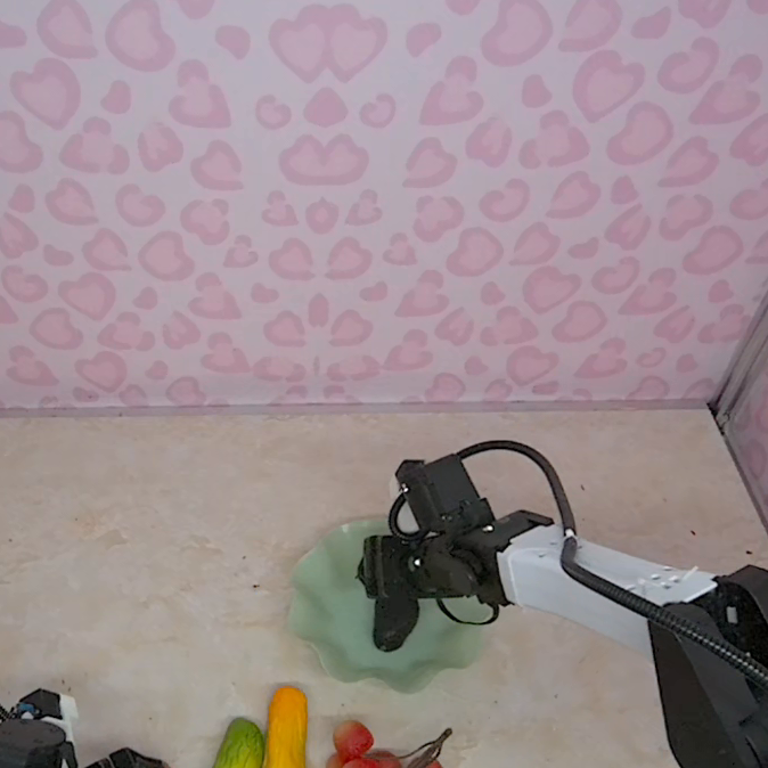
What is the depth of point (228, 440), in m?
1.21
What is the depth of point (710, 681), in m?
0.52
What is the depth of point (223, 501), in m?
1.14
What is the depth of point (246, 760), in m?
0.86
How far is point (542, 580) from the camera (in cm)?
67.7
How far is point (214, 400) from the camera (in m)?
1.27
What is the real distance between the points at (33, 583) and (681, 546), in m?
0.82
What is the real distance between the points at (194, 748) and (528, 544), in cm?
43.4
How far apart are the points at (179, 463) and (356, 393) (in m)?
0.28
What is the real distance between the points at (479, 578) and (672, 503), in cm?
52.9
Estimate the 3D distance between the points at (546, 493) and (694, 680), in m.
0.64
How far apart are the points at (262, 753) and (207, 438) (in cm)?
48.3
